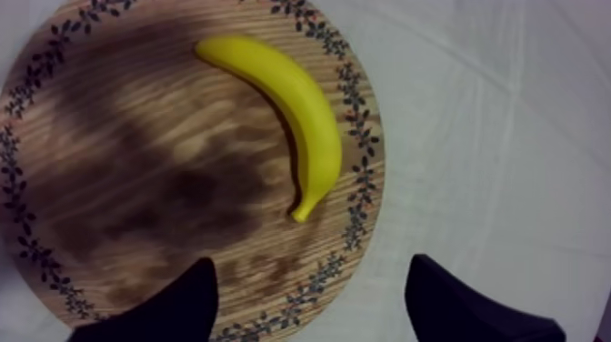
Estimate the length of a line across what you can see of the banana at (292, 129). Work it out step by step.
Physical size ≈ 14.0 cm
Opposite edges: (238, 36), (329, 191)
Apparent size = √((329 − 238)² + (191 − 36)²) = 180 px
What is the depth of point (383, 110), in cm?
31.6
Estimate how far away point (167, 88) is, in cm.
24.3
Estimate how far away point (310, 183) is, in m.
0.273
